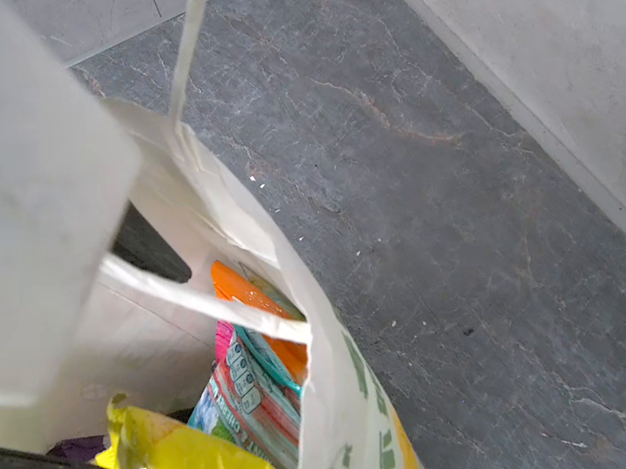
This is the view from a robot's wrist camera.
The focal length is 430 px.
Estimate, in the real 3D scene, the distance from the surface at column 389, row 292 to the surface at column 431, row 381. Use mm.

81 millimeters.

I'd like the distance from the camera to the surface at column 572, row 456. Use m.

0.305 meters.

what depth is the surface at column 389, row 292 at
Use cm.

38.0 centimeters.

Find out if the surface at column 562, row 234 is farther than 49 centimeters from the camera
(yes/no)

No.

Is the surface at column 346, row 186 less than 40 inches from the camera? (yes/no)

Yes.

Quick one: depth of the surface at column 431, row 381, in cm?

34.1 centimeters.

